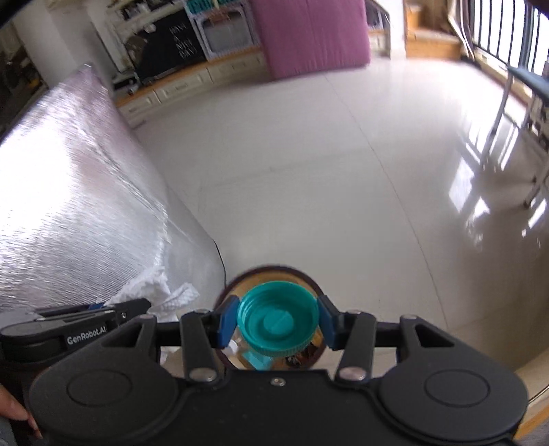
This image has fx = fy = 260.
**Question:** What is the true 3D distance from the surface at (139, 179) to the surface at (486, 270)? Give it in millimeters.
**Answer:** 1055 millimeters

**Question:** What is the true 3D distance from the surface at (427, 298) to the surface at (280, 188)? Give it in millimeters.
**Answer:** 694 millimeters

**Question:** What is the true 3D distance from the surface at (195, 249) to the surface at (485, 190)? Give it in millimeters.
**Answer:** 1134 millimeters

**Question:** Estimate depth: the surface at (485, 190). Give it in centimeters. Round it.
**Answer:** 81 centimeters

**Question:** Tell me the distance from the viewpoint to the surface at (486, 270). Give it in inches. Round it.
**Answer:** 26 inches

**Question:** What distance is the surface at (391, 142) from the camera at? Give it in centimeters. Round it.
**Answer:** 104 centimeters

